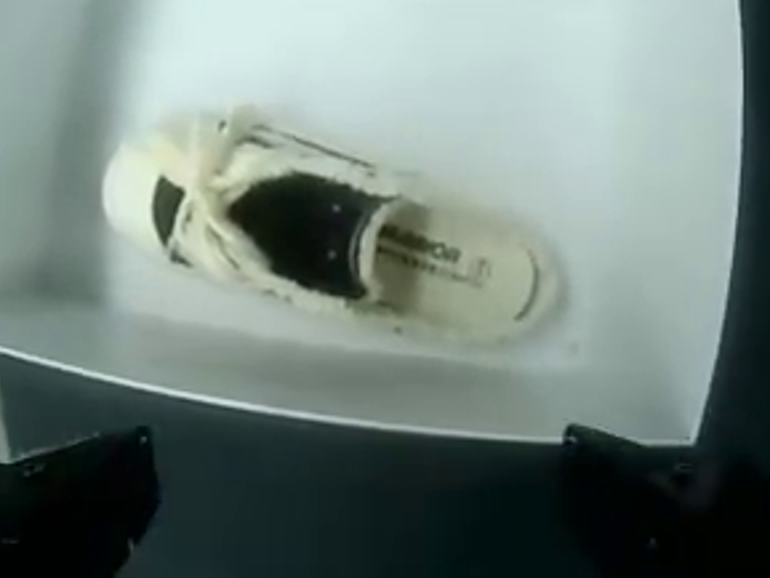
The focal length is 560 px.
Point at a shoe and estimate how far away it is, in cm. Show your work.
Location: (241, 198)
Edges: (299, 308), (361, 161)
Size in pixels = √((361 - 299)² + (308 - 161)²) = 160 px
Real size ≈ 7.7 cm
Depth = focal length × real size / size in pixels = 560 × 7.7 / 160 = 26.9 cm
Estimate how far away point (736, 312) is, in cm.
34.5
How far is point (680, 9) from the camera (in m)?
0.252
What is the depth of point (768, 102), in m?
0.344
